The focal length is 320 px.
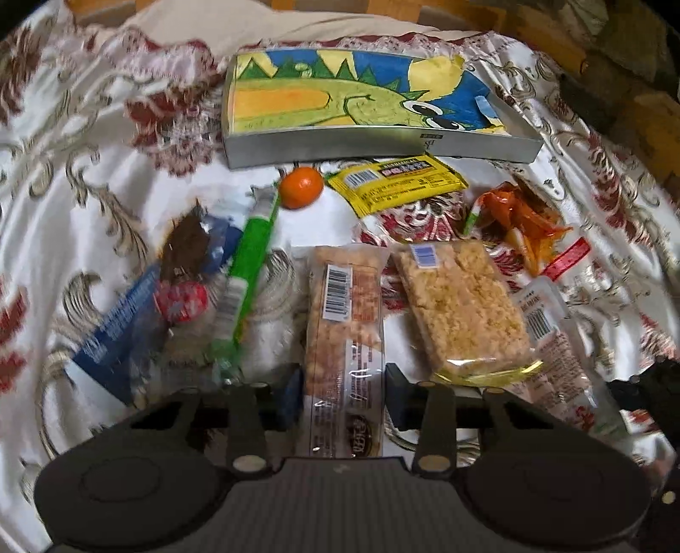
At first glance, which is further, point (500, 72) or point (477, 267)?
point (500, 72)

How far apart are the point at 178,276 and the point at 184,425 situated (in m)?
0.106

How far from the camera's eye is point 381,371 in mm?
135

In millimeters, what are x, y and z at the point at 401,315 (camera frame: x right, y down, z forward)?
(37, 12, 197)

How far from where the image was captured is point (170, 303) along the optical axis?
0.479 ft

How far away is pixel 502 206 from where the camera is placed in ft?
0.718

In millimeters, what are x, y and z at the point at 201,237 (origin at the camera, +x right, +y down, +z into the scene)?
(-85, -35, 174)

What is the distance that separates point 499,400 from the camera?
3.38 inches

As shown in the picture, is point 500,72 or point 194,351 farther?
point 500,72

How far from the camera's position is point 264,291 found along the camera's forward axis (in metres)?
0.179

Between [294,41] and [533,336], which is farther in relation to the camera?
[294,41]

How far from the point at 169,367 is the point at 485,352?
0.170 metres

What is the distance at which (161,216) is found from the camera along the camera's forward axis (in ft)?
0.652

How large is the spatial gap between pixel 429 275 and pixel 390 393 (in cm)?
10.2

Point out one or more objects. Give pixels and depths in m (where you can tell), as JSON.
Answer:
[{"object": "green stick pack", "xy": [251, 264], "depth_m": 0.177}, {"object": "clear-wrapped nut bar", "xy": [344, 323]}, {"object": "orange candy bag", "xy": [514, 217], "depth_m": 0.218}, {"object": "rice crispy bar", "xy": [461, 306], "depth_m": 0.186}, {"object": "blue wrapper", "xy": [115, 332], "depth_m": 0.132}, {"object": "mandarin", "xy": [301, 187], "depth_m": 0.210}]

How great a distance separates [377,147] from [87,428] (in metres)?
0.293

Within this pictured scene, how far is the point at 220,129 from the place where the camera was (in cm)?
27.1

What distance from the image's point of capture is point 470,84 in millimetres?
375
